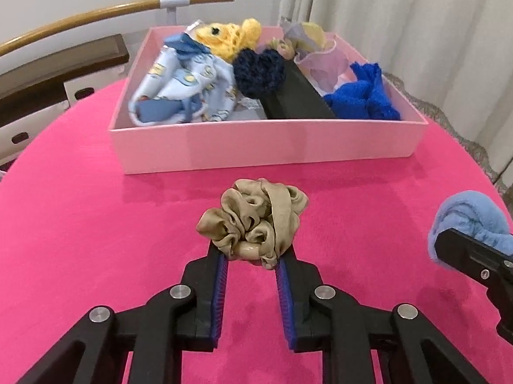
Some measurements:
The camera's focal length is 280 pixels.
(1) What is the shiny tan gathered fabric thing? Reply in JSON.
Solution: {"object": "scrunchie"}
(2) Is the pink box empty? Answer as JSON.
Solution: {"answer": "no"}
(3) What distance is the yellow crochet toy at (228, 36) from the camera at?
Solution: Approx. 11.9 inches
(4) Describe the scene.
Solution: A black gripper holds a tan satin scrunchie over a bright pink tabletop. Behind it is a pink box filled with colorful fabric items and a black object, and a light blue fabric item sits at the right. Pale curtains hang in the background.
